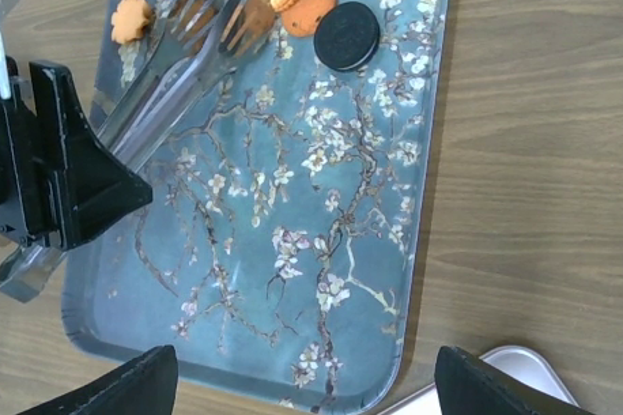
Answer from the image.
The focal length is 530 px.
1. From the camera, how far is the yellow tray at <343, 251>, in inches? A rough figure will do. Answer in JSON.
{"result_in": null}
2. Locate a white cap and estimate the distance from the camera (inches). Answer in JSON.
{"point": null, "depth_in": null}
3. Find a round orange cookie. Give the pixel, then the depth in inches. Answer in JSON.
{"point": [310, 10], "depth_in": 15}
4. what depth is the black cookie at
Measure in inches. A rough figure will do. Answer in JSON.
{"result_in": 14}
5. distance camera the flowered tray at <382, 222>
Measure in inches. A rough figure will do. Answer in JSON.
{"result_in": 14}
